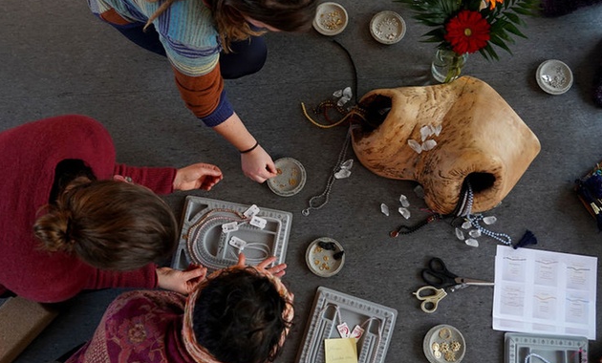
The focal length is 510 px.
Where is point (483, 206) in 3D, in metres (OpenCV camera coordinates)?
(0.65, 0.09, 1.79)

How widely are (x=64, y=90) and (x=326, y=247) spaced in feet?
4.02

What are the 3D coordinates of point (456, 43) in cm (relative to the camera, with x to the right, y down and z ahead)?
(47, -42, 151)

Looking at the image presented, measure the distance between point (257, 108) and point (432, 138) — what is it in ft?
2.31

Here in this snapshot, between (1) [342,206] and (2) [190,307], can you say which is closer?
(2) [190,307]

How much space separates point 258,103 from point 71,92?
76 centimetres

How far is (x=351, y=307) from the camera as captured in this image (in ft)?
6.03

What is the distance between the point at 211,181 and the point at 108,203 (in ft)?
2.39

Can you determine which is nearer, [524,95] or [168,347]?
[168,347]

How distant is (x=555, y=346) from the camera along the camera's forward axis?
1.82m

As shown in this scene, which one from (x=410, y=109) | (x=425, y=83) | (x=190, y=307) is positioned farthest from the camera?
(x=425, y=83)

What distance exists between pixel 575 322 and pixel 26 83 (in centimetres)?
232

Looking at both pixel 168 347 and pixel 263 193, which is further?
pixel 263 193

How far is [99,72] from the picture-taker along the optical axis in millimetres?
2078

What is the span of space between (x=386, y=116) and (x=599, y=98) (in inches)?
36.1

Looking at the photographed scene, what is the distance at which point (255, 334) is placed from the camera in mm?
1086

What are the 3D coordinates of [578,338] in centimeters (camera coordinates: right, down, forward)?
(101, 57, 184)

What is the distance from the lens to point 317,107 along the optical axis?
201cm

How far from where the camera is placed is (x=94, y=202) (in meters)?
1.07

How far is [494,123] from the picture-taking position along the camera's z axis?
1660 mm

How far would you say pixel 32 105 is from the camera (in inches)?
81.3

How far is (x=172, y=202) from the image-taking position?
1955mm

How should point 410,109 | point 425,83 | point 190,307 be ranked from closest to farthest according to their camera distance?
point 190,307 < point 410,109 < point 425,83
